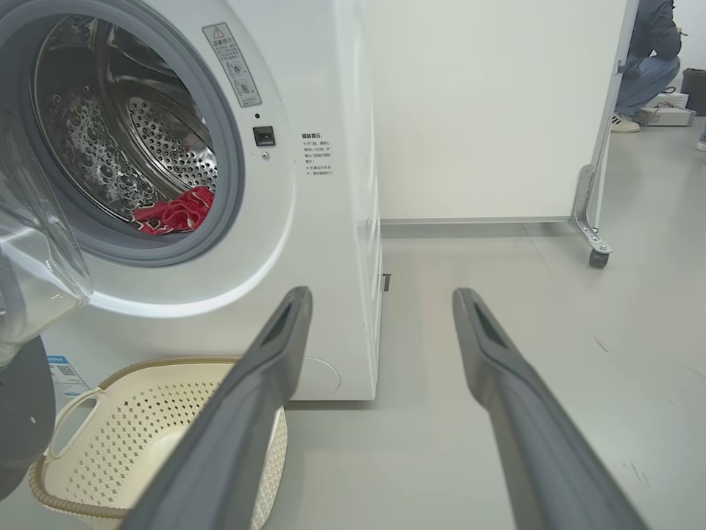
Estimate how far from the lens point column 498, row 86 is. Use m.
0.791m

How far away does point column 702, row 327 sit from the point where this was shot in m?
0.656m

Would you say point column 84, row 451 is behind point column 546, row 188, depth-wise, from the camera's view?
No

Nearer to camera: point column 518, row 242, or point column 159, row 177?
Point column 159, row 177

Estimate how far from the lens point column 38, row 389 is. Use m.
0.308m

